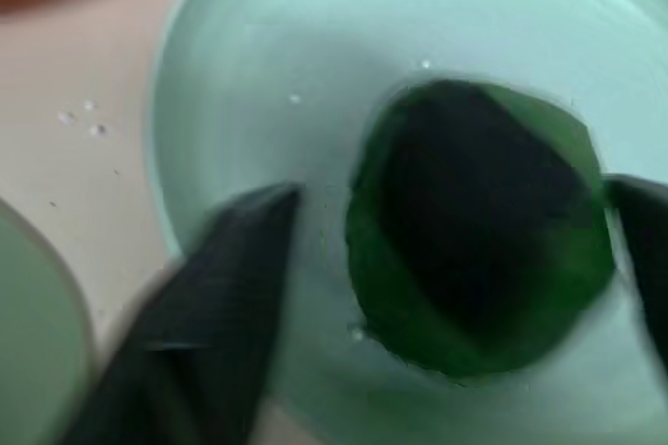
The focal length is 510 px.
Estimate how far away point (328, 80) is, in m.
0.15
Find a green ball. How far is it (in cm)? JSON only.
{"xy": [479, 246], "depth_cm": 8.1}
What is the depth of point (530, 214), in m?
0.08
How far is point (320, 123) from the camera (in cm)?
14.2
